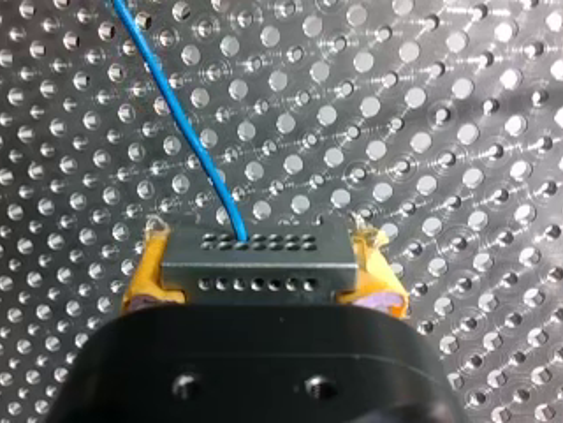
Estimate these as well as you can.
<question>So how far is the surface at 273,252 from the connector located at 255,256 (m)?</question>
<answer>Just about 0.004 metres.</answer>
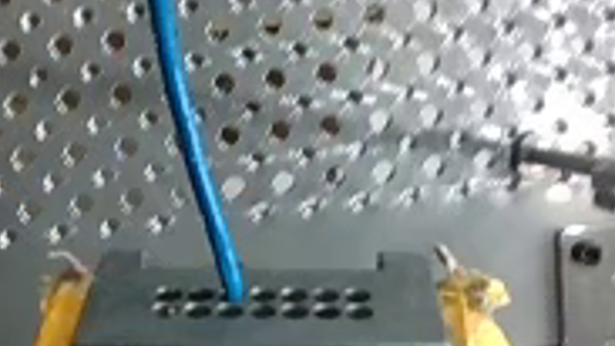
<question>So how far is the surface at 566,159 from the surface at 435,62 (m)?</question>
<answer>Just about 0.068 metres.</answer>
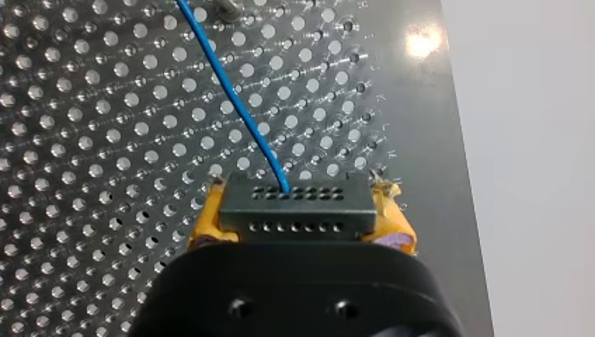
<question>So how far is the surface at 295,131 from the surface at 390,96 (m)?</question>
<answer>Just about 0.076 metres.</answer>
